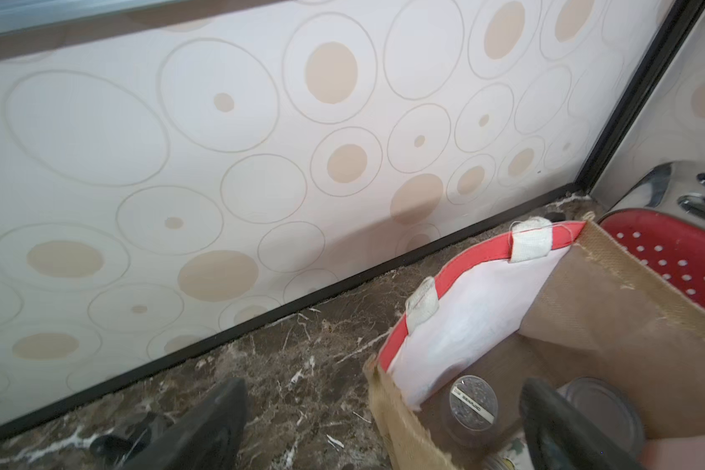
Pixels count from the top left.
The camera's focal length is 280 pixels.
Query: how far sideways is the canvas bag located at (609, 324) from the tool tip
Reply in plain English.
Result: Measured left/right from the fingertips, the canvas bag located at (609, 324) sits 23.3 centimetres right.
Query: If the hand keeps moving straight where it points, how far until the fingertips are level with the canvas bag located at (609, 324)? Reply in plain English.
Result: In the gripper's forward direction, the gap from the tips to the canvas bag located at (609, 324) measures 15.6 centimetres.
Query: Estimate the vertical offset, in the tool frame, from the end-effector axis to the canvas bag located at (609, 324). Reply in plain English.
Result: The TCP, moving up or down in the gripper's frame to center on the canvas bag located at (609, 324), needs to go 12.2 centimetres down.
